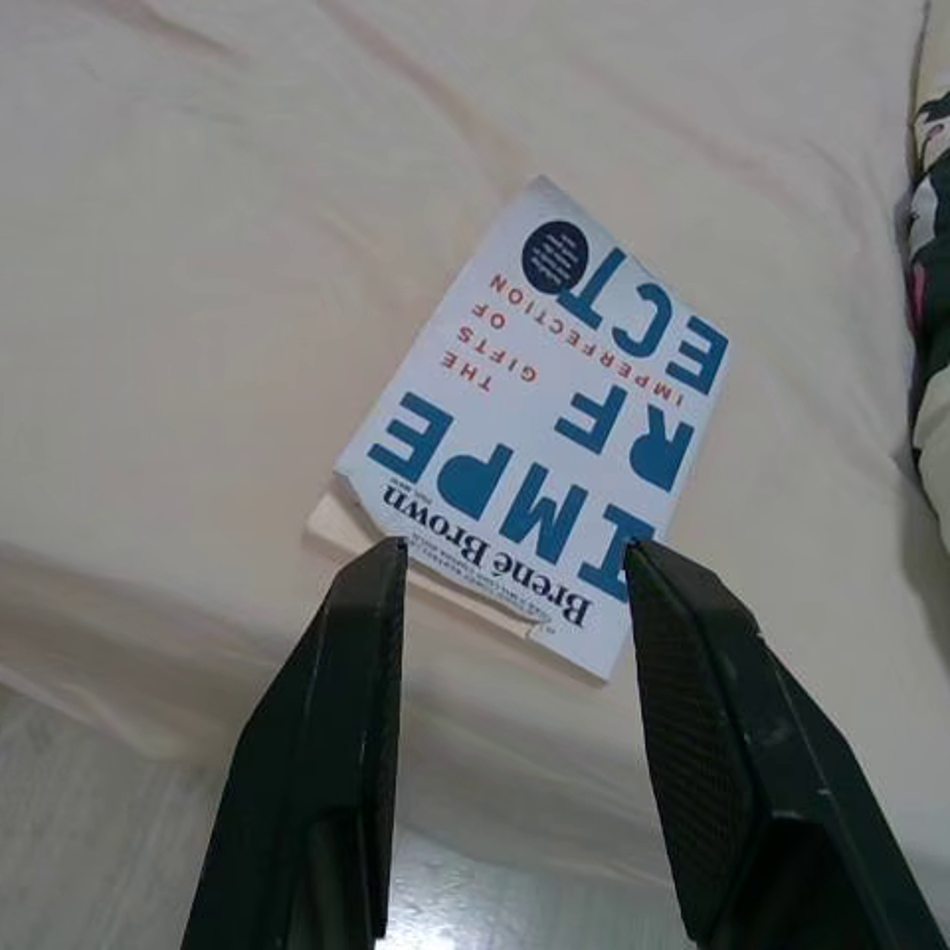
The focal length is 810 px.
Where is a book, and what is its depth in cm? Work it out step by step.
Location: (541, 426)
Edge pixels: (422, 332), (676, 500)
Size in the image = √((676 - 422)² + (500 - 332)²) = 305 px
True size ≈ 13.9 cm
Distance = focal length · true size / size in the image = 810 · 13.9 / 305 = 36.9 cm
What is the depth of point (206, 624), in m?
0.347
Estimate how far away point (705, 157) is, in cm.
47.7
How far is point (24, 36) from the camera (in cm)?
48.2
